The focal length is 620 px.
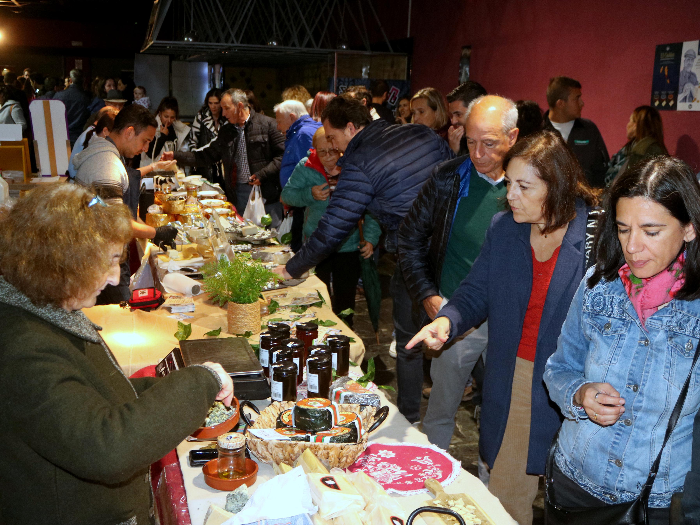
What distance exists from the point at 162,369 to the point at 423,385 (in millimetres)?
2339

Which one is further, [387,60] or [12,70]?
[12,70]

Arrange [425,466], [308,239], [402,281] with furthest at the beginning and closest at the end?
[308,239] > [402,281] > [425,466]

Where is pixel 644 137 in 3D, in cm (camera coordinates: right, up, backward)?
(221, 94, -467)

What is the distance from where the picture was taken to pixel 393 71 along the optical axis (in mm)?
9531

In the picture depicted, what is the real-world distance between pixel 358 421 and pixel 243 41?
41.4ft

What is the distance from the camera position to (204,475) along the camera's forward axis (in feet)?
5.05

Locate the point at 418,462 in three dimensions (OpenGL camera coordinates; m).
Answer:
(0.18, -0.52, -1.63)

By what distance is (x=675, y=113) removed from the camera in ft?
15.2

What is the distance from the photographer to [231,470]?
59.6 inches

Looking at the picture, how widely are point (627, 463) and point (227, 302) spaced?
5.61ft

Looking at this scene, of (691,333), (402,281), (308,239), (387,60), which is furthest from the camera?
(387,60)

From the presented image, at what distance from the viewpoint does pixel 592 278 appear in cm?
154

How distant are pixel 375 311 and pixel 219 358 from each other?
6.48ft

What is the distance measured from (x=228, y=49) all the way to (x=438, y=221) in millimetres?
6983

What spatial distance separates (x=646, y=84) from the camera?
16.2ft

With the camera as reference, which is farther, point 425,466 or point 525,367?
point 525,367

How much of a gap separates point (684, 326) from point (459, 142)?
9.28 ft

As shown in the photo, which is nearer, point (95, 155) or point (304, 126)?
point (95, 155)

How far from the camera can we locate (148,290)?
2.71m

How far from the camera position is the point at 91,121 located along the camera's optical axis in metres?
6.11

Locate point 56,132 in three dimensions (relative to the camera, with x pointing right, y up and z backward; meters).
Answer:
(-2.60, 1.15, -5.52)

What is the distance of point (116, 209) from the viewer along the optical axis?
134 centimetres
